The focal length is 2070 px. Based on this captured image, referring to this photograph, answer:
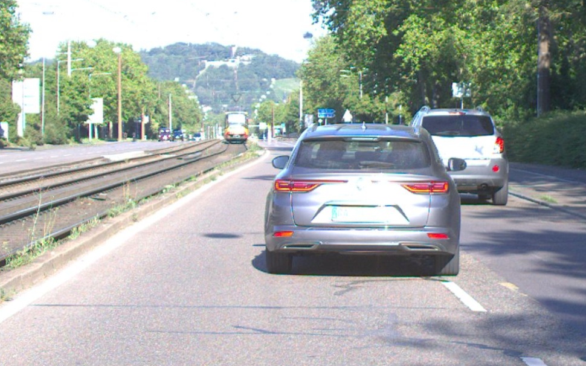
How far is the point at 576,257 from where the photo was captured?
77.0 ft

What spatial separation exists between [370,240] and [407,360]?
193 inches

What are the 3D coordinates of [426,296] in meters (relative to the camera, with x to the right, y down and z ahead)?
(1.16, 0.98, 18.07)

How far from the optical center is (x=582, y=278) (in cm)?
2041

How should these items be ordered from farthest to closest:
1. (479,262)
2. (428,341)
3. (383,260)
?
(479,262) → (383,260) → (428,341)

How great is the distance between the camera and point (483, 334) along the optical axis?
48.9 ft

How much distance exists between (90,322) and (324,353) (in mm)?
2467

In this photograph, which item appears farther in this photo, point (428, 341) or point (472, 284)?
point (472, 284)

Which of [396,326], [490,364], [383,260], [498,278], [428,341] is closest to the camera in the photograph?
[490,364]

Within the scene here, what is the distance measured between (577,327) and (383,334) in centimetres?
169

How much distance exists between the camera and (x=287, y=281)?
18.9 metres

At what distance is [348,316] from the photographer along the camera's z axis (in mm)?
15971

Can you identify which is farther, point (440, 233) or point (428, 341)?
point (440, 233)

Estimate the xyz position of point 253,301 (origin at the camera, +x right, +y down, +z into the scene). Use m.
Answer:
(-0.33, 0.99, 17.43)

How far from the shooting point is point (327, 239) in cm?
1801

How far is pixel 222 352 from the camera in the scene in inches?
534

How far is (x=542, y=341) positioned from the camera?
1452cm

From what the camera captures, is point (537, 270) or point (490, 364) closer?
point (490, 364)

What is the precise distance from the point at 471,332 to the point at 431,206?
3241mm

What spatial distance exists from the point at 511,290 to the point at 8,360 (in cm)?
690

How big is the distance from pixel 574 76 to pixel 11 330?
62.4m

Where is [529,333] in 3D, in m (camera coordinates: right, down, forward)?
(1.73, 1.09, 15.15)

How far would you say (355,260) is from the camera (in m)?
18.1
